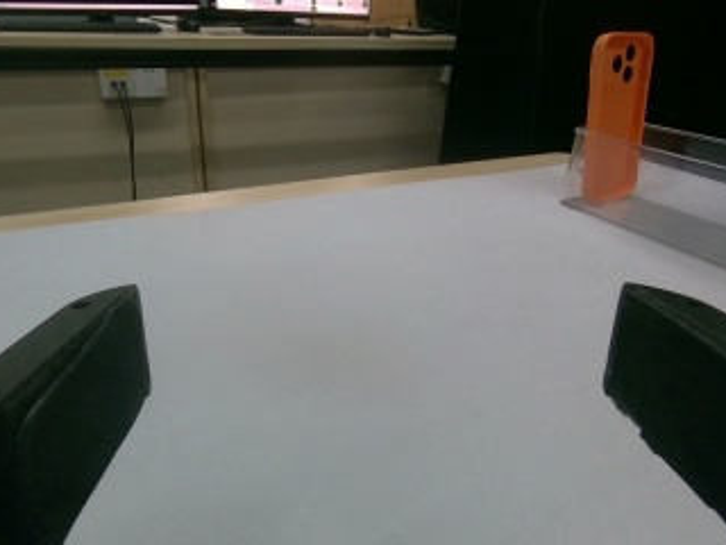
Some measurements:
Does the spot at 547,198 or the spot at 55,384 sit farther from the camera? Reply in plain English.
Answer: Looks like the spot at 547,198.
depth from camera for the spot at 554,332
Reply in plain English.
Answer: Roughly 0.302 m from the viewpoint.
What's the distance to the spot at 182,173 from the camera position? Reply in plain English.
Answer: 1.494 m or so.
